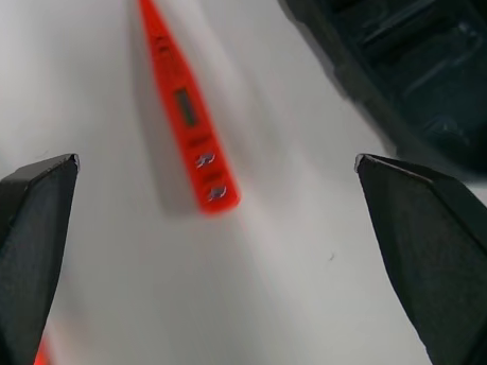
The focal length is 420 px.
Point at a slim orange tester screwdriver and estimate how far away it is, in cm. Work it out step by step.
Location: (212, 180)
Edges: (160, 90), (195, 78)
Span in pixels = √((195 - 160)² + (90 - 78)²) = 37 px
Actual span ≈ 1.5 cm
Distance = focal length × actual span / span in pixels = 420 × 1.5 / 37 = 17.0 cm
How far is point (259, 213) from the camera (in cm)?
17.2
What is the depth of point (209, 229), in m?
0.17
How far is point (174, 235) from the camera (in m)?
0.17
